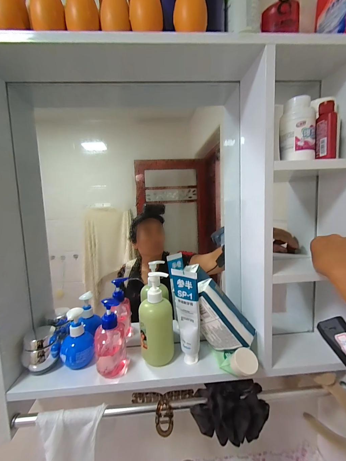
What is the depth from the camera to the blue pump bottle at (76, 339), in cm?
43.6
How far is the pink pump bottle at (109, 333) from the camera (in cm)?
41.3
